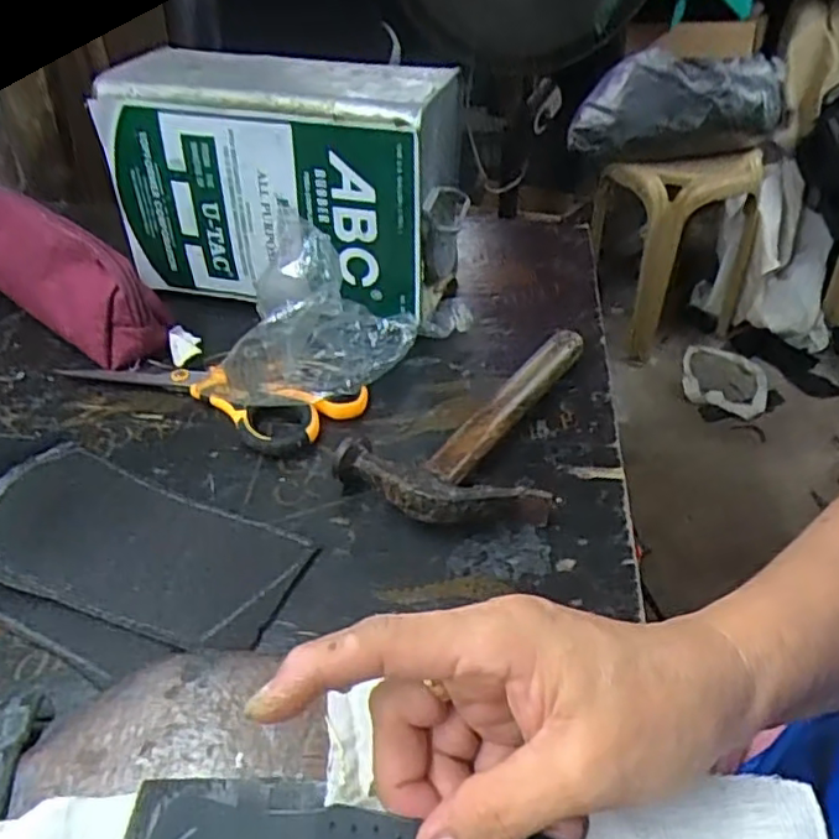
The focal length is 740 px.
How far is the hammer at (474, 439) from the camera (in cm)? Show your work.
Edge pixels: (332, 470), (583, 343)
Real size across the view ≈ 17.0 cm
Apparent size = √((583 − 332)² + (470 − 343)²) = 281 px
Depth = focal length × real size ÷ apparent size = 740 × 17.0 ÷ 281 = 44.8 cm
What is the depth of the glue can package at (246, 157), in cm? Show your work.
Edge pixels: (91, 119), (461, 148)
Real size across the view ≈ 28.2 cm
Apparent size = √((461 − 91)² + (148 − 119)²) = 371 px
Depth = focal length × real size ÷ apparent size = 740 × 28.2 ÷ 371 = 56.2 cm
